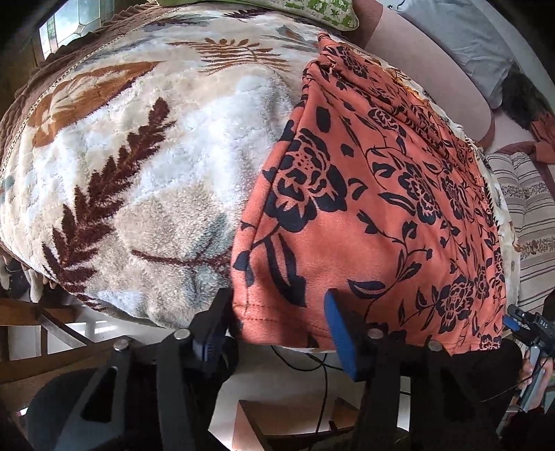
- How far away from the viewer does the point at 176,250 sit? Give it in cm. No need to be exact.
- 11 centimeters
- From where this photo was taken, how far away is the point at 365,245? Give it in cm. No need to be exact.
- 13 centimeters
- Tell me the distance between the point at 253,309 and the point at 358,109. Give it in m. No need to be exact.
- 0.22 meters
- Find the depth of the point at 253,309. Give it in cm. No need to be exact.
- 10 centimeters
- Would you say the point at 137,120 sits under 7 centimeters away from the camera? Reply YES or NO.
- NO
